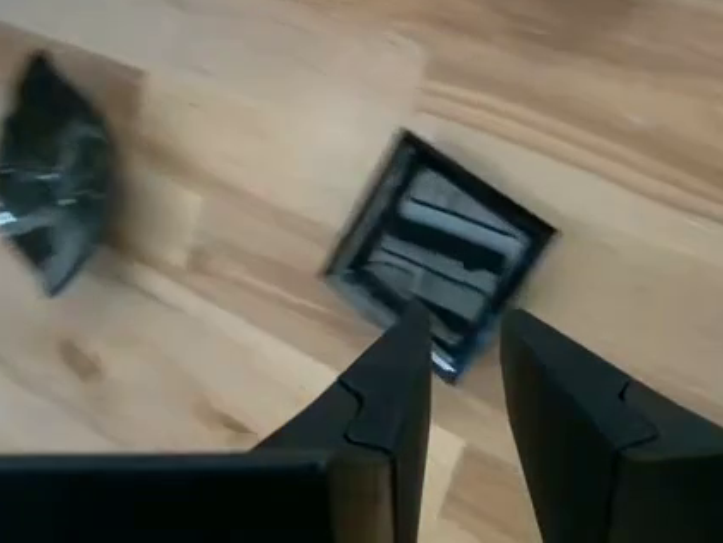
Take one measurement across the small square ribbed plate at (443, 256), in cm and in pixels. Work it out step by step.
Real size ≈ 6.1 cm
Edge pixels: (385, 325), (480, 178)
Apparent size = sqrt((480 - 385)^2 + (325 - 178)^2) = 175 px
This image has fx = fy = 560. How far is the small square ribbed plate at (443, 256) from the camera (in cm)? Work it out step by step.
Depth = focal length * real size / apparent size = 560 * 6.1 / 175 = 19.5 cm
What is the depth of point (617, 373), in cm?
7.5
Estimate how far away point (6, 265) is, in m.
0.31
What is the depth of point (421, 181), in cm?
18.9
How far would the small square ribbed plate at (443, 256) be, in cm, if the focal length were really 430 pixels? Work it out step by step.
Depth = focal length * real size / apparent size = 430 * 6.1 / 175 = 15.0 cm
